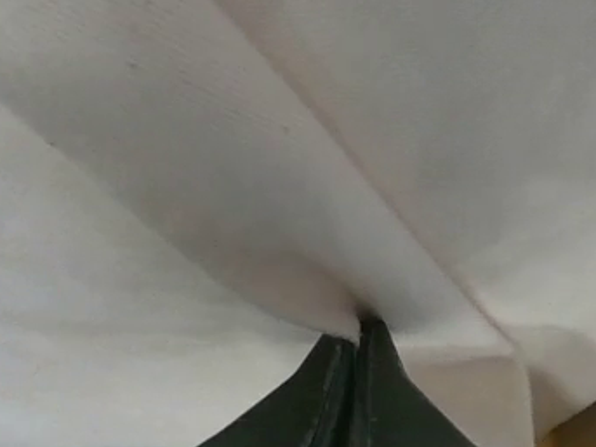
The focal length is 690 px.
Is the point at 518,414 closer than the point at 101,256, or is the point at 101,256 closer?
the point at 101,256

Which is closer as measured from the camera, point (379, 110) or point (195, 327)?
point (379, 110)

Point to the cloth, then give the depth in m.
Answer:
[268,143], 0.106 m

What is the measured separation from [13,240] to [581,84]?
0.099 metres

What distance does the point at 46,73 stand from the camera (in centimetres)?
9.7

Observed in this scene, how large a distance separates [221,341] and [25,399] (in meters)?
0.062

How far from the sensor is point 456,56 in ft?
0.300

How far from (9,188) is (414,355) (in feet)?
0.314

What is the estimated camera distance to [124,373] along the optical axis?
0.569 feet

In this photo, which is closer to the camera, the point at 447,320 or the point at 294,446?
the point at 294,446

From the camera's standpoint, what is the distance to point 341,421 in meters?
0.088

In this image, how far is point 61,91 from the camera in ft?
0.325

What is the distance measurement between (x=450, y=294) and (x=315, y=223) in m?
0.038

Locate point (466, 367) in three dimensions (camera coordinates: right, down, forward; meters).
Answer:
(0.042, 0.036, 0.164)

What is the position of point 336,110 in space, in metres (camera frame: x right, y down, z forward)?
(0.006, -0.016, 0.100)

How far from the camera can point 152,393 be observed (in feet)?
0.603

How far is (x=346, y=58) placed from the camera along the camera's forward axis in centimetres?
9.2

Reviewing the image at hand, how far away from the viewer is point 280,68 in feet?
0.309
